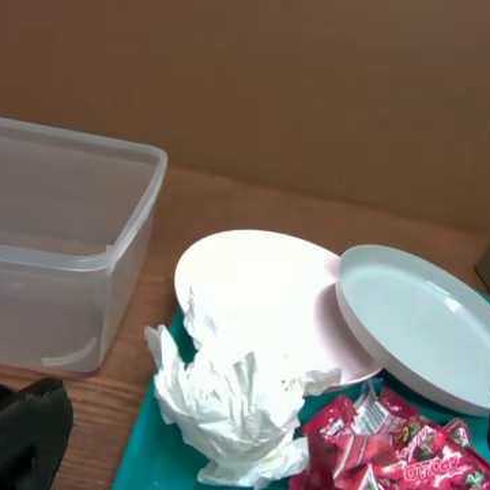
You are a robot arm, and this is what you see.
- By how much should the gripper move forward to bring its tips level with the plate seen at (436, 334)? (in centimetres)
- 24.1cm.
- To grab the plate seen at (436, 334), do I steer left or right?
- Right.
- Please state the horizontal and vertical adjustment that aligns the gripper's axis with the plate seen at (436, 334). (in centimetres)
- Right by 13.4cm and down by 16.5cm.
